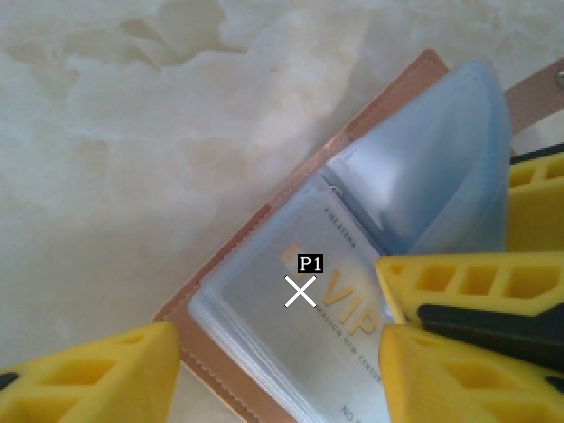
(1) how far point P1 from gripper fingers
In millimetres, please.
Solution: From the fingertips, the distance to point P1 comes to 25 millimeters.
